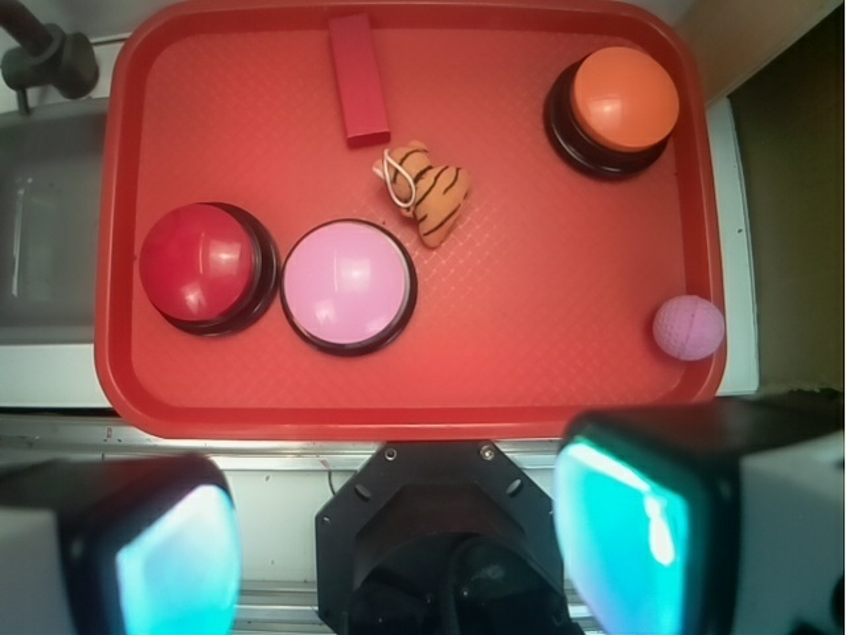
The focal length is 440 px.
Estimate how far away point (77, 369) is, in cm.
28.6
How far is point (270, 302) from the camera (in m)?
0.28
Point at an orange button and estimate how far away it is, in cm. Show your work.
Position in the image: (624, 98)
Opposite edges: (576, 75), (673, 124)
Size in the image = √((673 − 576)² + (124 − 75)²) = 109 px
Real size ≈ 7.0 cm
Distance from the camera = focal length × real size / size in the image = 440 × 7.0 / 109 = 28.3 cm
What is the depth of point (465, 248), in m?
0.29
